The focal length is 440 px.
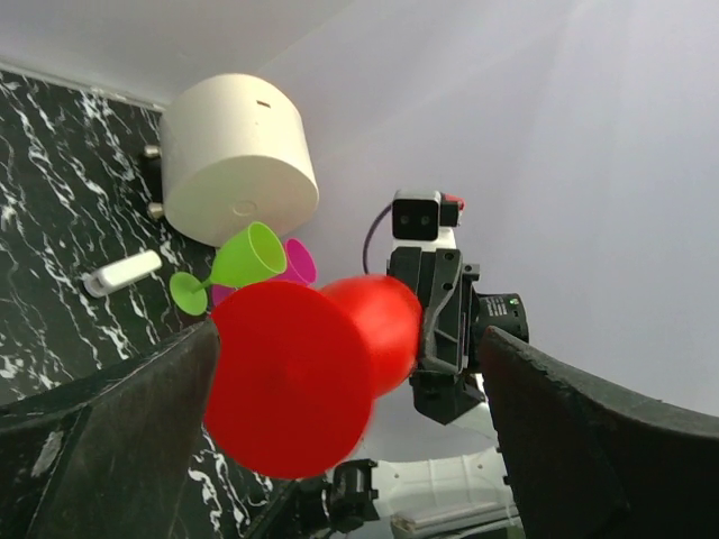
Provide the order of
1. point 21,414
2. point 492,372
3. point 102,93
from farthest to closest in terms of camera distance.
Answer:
point 102,93 > point 492,372 > point 21,414

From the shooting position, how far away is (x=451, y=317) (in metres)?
0.345

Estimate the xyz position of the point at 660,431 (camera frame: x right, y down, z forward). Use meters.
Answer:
(0.042, 0.022, 0.059)

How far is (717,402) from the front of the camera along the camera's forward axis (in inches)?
26.94

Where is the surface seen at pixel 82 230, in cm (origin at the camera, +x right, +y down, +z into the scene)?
(-35.3, -5.5, 57.3)

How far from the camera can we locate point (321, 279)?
3.065 ft

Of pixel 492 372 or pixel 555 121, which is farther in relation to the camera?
pixel 555 121

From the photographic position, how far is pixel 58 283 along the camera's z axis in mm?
512

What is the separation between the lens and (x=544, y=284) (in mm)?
768

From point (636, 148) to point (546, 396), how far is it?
0.758 meters

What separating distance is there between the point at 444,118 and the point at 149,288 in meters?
0.578

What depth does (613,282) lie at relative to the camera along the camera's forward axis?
724 millimetres

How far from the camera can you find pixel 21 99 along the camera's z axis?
58.0cm

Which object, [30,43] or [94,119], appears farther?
[94,119]

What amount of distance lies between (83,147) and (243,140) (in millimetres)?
243

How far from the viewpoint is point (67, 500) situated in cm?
7.1

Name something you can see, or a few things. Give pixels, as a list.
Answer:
- green glass (242, 261)

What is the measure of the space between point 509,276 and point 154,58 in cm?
72.9
